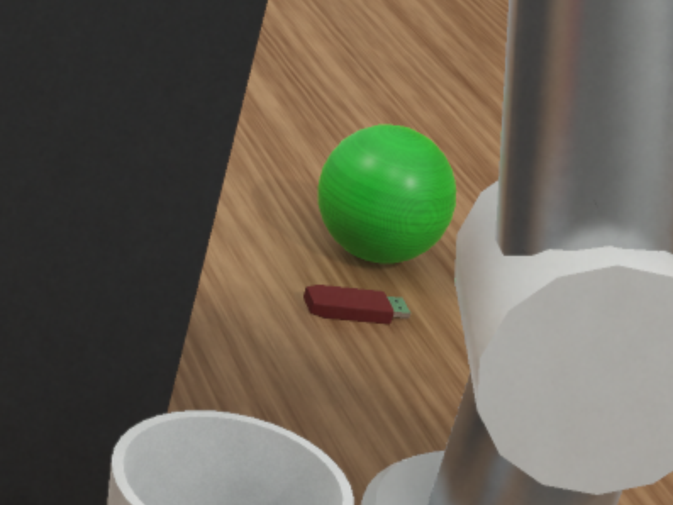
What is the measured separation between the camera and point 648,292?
495mm

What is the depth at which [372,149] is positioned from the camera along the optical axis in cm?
79.5

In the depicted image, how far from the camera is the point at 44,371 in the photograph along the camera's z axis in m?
0.54

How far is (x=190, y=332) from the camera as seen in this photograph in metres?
0.72

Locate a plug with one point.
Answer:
(355,304)

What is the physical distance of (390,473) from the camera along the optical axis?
59.6 centimetres

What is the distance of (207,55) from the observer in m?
0.51

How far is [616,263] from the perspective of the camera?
49.2 cm

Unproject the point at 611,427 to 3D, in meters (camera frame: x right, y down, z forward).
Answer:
(0.083, 0.053, 0.515)

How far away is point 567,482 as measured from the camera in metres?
0.52

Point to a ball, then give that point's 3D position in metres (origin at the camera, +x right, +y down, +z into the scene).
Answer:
(387,194), at (0.023, -0.027, 0.787)
